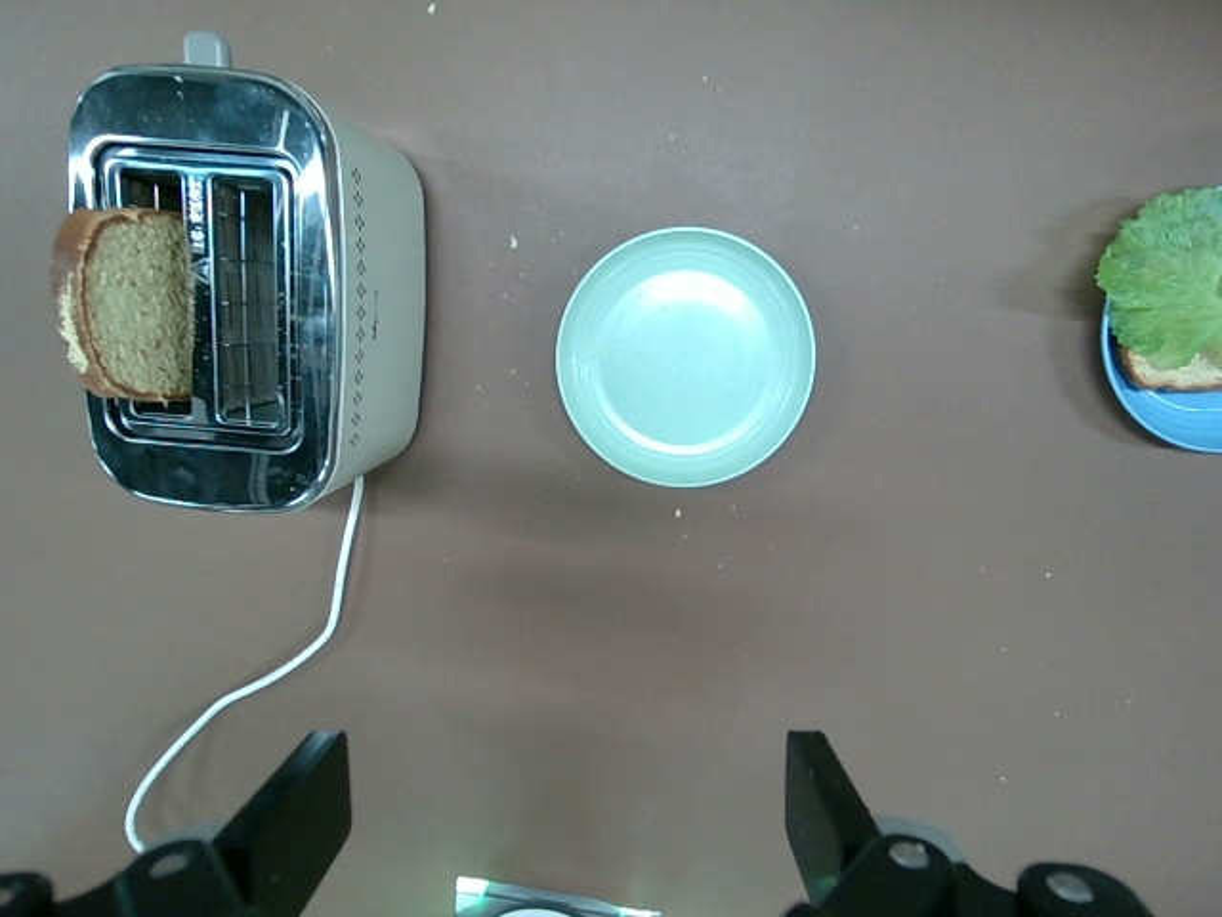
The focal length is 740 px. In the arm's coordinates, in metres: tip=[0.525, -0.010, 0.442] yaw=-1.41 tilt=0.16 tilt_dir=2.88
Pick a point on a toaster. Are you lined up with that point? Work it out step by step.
Toaster: pixel (373, 287)
Where the gripper would land: (639, 417)
Error right in the image ≈ -0.163 m
Error up in the image ≈ 0.105 m
Image right, in the arm's axes = (cos(yaw), sin(yaw)) = (cos(-1.41), sin(-1.41)) = (0.160, -0.987)
Image up, in the arm's axes = (-sin(yaw), cos(yaw)) = (0.987, 0.160)
Move = error right × image right + error up × image up = -0.163 × (0.160, -0.987) + 0.105 × (0.987, 0.160) = (0.078, 0.178) m
New position = tip + move = (0.525, -0.010) + (0.078, 0.178) = (0.603, 0.168) m
Distance to move = √(0.078² + 0.178²) = 0.194 m
Lined up (within 0.02 m)? 0.194 ≥ 0.02, so no
